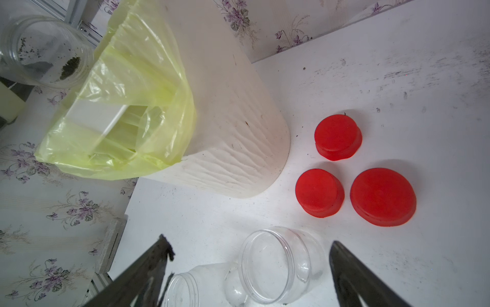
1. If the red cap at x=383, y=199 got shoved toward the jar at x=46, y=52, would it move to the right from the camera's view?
no
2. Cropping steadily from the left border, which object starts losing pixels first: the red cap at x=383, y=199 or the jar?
the jar
